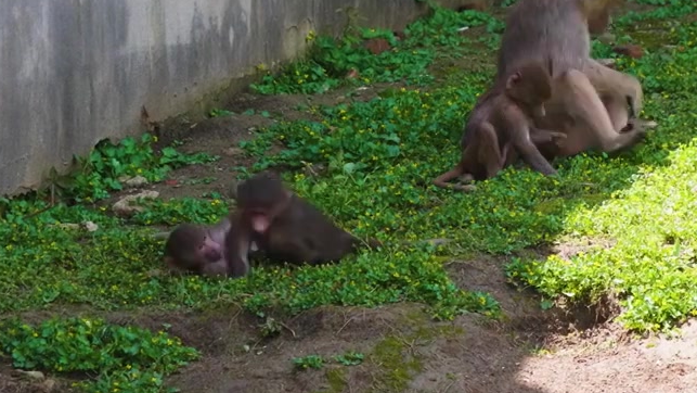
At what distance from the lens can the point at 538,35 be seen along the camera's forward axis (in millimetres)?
10296

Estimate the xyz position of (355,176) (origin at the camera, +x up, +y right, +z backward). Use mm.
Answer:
(111, 36, -9763)

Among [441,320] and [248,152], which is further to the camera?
[248,152]

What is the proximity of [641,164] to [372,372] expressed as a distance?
330 cm

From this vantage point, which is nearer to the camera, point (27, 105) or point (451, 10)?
point (27, 105)

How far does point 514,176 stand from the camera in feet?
30.9

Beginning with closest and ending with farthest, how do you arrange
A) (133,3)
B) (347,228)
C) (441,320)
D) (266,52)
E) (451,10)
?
(441,320)
(347,228)
(133,3)
(266,52)
(451,10)

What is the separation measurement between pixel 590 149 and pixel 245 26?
9.72 ft

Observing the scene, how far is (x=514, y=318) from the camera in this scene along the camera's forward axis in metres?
7.44

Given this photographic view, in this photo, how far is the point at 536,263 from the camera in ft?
25.7

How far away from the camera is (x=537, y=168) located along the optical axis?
9.60 metres

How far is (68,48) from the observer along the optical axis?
9.60 meters

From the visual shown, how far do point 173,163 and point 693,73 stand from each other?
371 centimetres

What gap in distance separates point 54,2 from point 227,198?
53.8 inches

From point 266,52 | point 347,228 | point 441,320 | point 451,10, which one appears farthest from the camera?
point 451,10

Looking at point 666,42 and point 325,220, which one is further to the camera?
point 666,42

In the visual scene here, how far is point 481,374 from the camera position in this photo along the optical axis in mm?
6948

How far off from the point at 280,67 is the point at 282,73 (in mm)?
65

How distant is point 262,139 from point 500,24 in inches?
174

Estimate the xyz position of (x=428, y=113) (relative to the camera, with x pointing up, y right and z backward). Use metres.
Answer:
(0.52, 0.50, -11.05)

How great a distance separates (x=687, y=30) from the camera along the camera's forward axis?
44.4ft

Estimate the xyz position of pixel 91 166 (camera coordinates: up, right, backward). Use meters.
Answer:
(0.16, -1.40, -9.78)

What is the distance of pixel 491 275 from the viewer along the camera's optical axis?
25.5 feet
